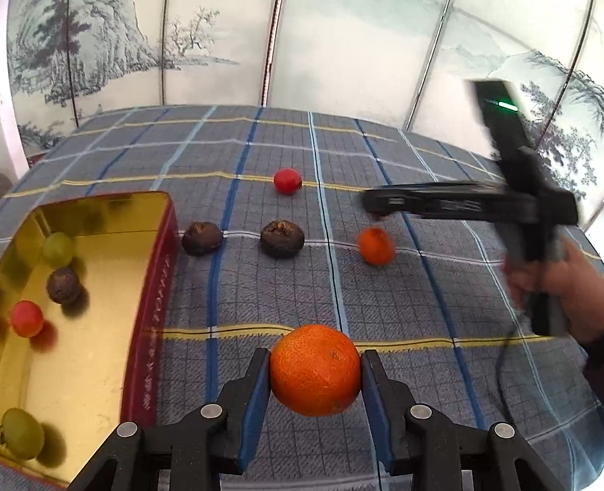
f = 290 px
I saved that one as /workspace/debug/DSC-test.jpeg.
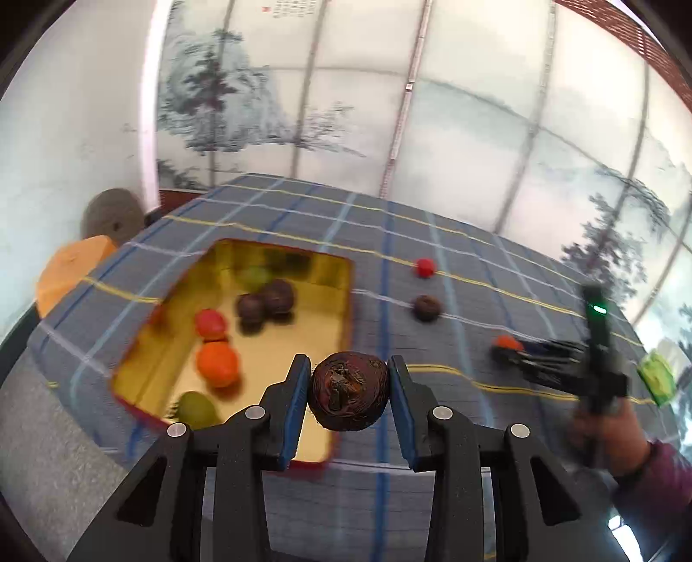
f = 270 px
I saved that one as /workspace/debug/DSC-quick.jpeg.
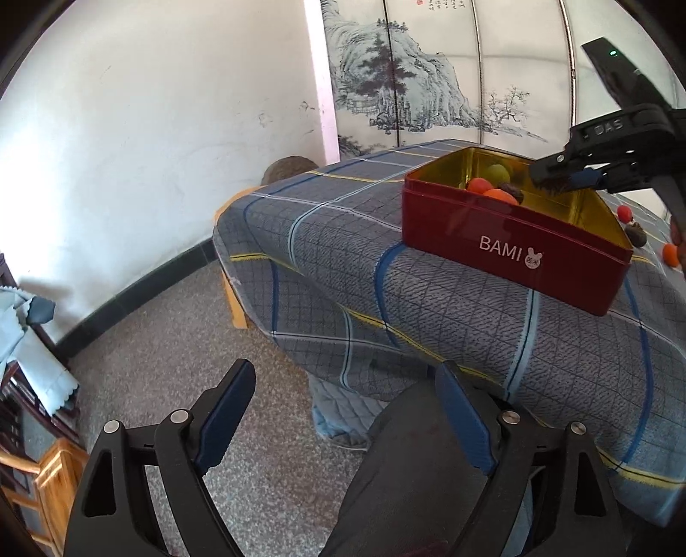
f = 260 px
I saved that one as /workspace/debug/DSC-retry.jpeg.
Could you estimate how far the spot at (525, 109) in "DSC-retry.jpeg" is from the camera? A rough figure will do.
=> 70 centimetres
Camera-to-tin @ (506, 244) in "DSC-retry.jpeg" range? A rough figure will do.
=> 14 centimetres
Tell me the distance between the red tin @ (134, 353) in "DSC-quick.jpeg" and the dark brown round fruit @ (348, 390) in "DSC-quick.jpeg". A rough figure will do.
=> 19 centimetres
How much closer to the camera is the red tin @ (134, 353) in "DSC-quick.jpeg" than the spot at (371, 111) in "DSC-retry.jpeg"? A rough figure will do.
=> 117 centimetres
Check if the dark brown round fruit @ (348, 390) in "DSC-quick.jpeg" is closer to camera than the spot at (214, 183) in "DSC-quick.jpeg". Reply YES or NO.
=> YES
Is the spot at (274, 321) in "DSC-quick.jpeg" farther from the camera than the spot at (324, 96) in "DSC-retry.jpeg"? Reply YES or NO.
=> NO
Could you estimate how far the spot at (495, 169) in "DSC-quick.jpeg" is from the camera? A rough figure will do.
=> 83 centimetres
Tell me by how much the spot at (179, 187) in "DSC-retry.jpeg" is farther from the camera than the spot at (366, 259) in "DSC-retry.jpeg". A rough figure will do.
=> 98 centimetres
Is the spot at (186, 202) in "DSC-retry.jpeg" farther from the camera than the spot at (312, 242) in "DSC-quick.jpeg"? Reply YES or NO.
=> YES
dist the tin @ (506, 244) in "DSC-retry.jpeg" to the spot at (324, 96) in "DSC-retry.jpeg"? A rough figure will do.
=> 186 centimetres
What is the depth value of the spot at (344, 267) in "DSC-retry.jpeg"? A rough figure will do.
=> 20 centimetres
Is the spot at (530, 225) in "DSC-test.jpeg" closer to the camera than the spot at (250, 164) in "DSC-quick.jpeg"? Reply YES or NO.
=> YES
